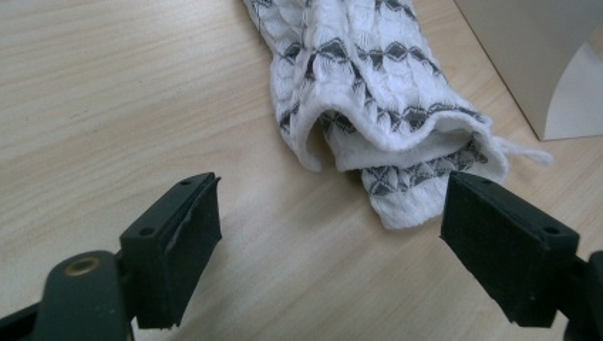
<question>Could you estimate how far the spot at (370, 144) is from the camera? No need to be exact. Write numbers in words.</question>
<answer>Eleven centimetres.</answer>
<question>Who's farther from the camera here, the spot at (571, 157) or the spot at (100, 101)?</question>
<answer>The spot at (571, 157).</answer>
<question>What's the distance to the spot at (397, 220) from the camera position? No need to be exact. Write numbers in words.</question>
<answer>Twelve centimetres.</answer>
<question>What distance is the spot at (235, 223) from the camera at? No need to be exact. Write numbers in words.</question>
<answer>Twelve centimetres.</answer>
